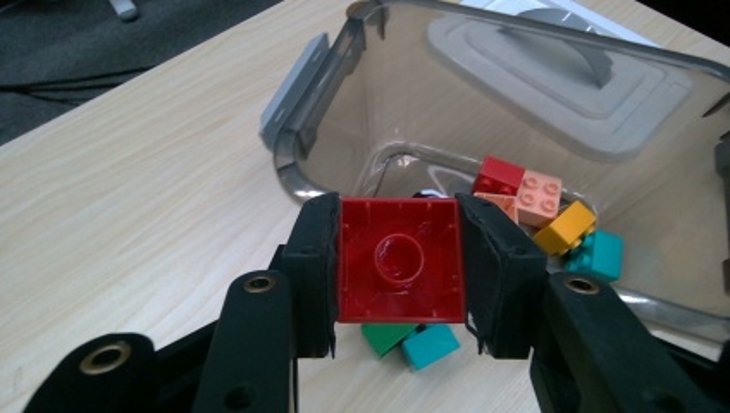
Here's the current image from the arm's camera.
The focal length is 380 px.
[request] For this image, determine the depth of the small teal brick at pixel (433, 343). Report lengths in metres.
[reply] 0.235
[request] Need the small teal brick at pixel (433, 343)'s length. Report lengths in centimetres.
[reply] 3.2
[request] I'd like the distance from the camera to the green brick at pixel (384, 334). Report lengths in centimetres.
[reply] 23.8
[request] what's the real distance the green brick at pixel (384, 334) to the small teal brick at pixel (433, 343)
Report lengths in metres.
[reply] 0.031
